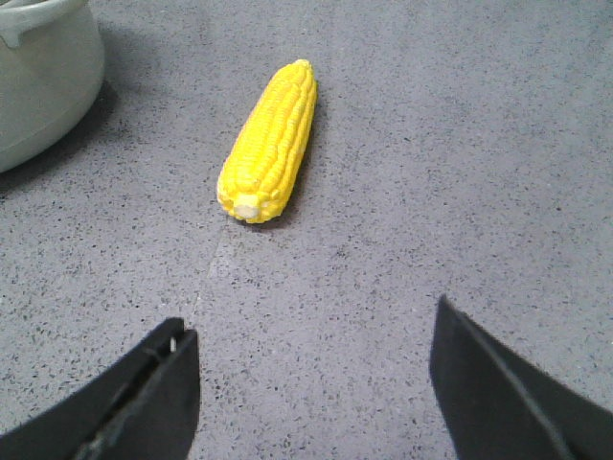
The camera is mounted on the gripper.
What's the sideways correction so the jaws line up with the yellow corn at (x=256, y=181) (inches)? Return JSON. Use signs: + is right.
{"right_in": -1.4}

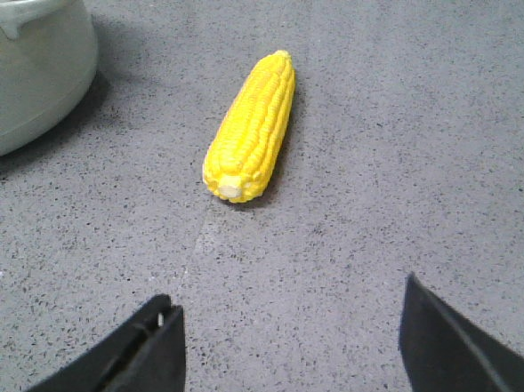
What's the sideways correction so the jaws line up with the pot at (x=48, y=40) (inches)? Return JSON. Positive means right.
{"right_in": -6.9}

